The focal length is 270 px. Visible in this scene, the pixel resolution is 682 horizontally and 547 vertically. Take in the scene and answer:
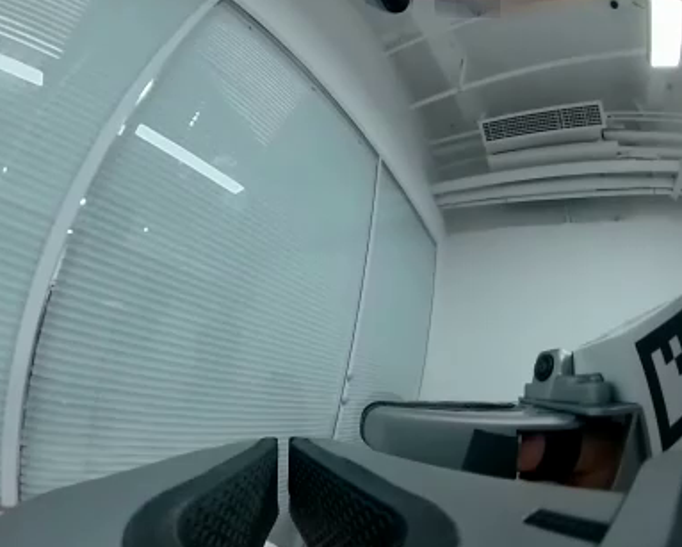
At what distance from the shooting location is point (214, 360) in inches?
24.80

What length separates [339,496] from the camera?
2.71 inches

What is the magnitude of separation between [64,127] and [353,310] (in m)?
1.154

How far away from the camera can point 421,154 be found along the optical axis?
7.232ft

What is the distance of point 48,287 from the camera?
1.059 feet

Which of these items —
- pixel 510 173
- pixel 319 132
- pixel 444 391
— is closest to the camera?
pixel 319 132

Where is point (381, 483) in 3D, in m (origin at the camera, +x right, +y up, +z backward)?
(0.015, -0.060, -0.065)

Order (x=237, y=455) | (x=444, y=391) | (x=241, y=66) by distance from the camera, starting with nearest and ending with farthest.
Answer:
(x=237, y=455) < (x=241, y=66) < (x=444, y=391)

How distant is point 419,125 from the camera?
91.44 inches

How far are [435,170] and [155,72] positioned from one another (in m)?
2.428

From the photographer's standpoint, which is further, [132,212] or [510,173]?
[510,173]

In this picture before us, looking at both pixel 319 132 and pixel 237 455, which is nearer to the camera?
pixel 237 455

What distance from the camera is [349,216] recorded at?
122.6cm

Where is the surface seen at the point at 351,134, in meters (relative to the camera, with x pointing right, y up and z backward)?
(0.073, 0.710, -1.337)

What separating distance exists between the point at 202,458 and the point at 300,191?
3.224 ft

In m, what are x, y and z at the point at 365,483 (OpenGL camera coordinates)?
(0.010, -0.060, -0.066)

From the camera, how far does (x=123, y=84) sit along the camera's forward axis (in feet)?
1.527

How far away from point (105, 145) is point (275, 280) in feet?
1.956

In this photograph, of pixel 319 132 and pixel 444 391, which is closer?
pixel 319 132

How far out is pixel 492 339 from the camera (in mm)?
1894

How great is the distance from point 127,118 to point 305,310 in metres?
0.790

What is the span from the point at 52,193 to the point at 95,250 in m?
0.154

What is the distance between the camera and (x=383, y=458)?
3.15 inches
